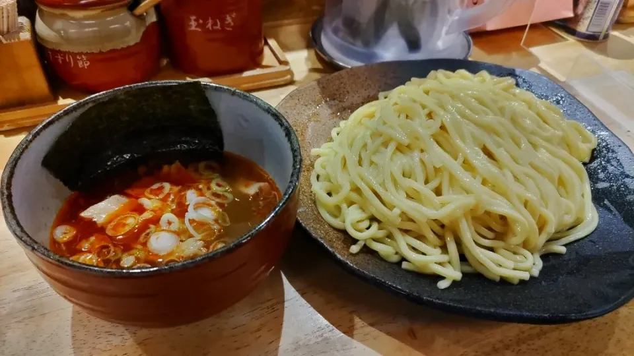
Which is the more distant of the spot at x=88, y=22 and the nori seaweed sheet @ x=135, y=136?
The more distant is the spot at x=88, y=22.
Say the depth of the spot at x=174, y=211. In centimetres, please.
Its depth is about 33.0 centimetres.
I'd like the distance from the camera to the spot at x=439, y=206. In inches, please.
Its depth is about 14.1 inches.
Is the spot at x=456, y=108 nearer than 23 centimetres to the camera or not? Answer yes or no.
no
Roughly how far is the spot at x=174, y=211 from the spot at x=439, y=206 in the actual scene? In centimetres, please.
The distance is about 13.9 centimetres.
